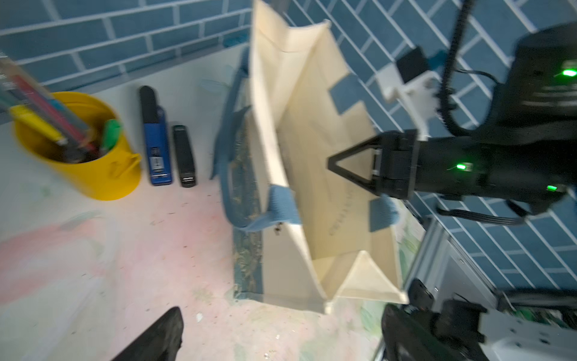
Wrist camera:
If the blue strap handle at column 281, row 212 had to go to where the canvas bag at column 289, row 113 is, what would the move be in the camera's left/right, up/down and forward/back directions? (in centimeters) right 1.4, up 14.9, forward 19.3
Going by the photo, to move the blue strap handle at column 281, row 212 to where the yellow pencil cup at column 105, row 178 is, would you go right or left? left
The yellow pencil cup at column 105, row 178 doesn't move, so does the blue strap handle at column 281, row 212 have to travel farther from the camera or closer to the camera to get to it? farther
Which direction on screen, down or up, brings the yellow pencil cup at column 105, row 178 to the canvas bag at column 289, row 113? up
